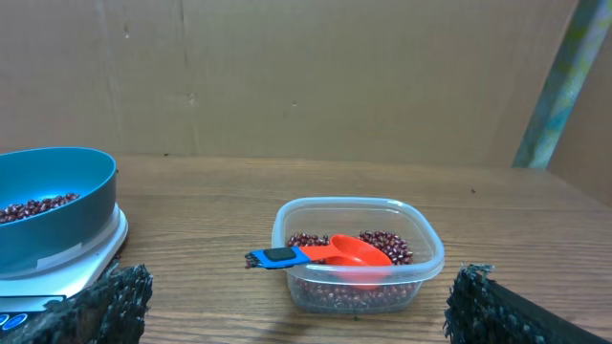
Question: Forward distance along the tool axis, fingertips to the bowl at (43, 172)? Measure in cm. Round it.
Answer: 26

Question: What's the fingertip-to-target distance if the target is the scale at (67, 271)? Measure in cm. Round it.
Answer: 32

Question: In this picture, the bowl at (43, 172) is left of the gripper or right?
Answer: left

